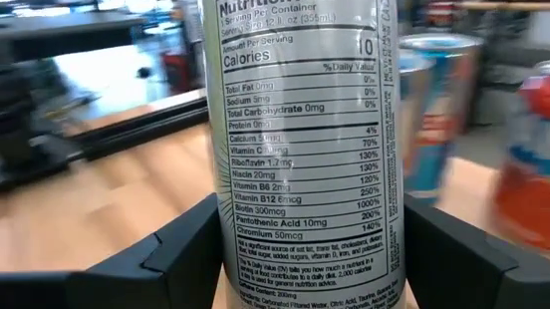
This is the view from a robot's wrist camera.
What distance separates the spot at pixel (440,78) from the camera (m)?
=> Maybe 0.221m.
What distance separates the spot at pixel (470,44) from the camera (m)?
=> Maybe 0.220m.
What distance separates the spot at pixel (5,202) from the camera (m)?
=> Maybe 0.415m.
